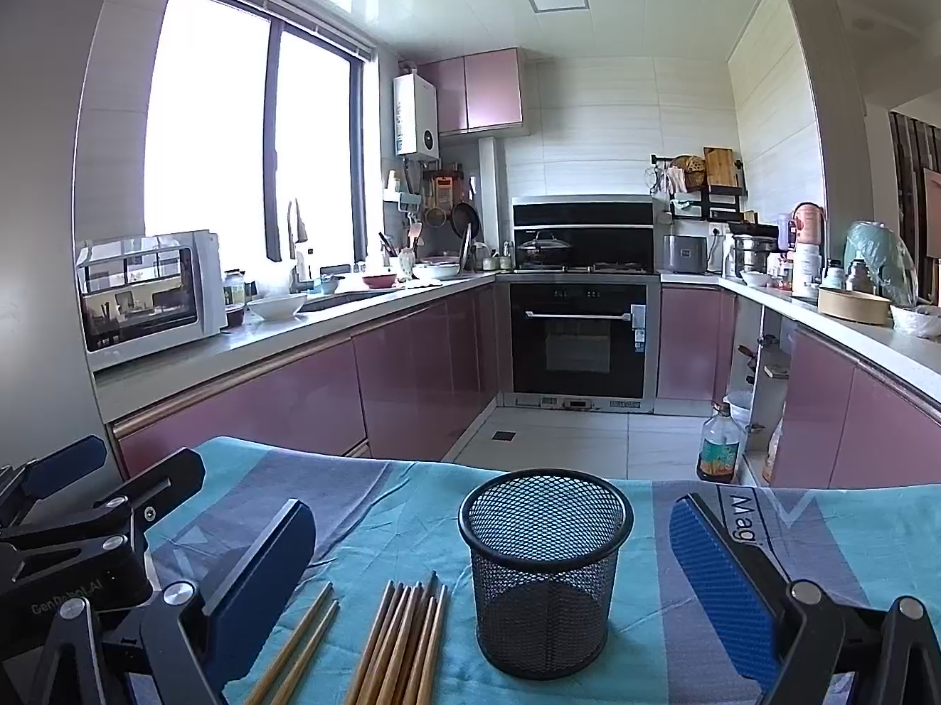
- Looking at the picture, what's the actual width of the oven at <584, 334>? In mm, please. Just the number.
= 830
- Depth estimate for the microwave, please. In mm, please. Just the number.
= 685
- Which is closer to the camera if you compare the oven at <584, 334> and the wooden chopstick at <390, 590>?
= wooden chopstick
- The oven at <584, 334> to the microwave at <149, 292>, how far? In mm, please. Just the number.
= 2081
